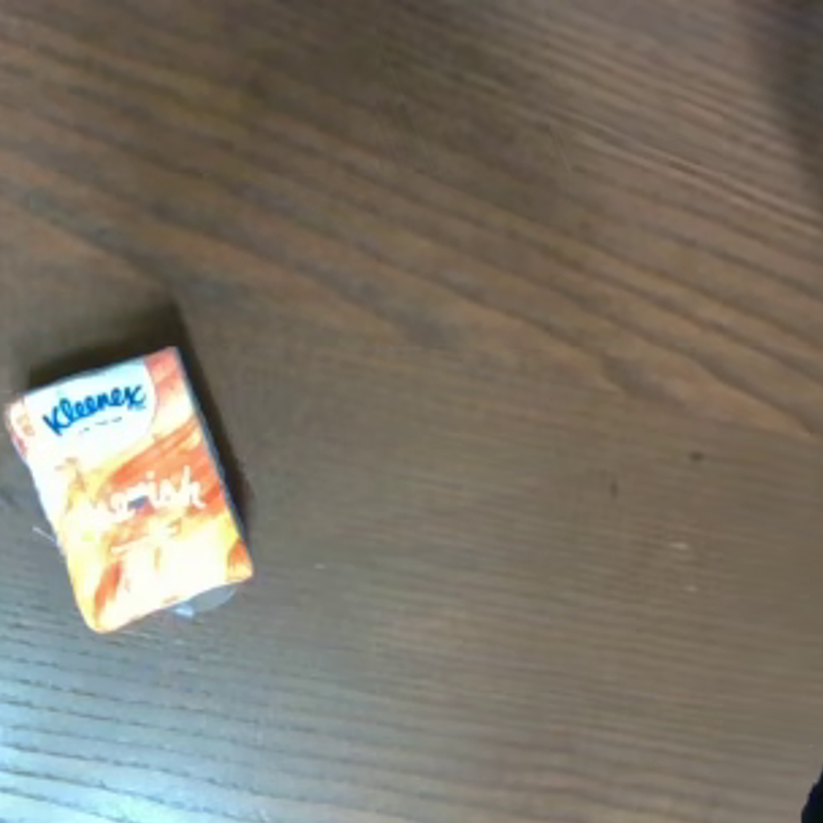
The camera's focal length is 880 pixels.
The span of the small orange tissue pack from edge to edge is 0.051 metres.
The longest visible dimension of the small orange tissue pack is 0.072 metres.
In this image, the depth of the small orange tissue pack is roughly 0.256 metres.
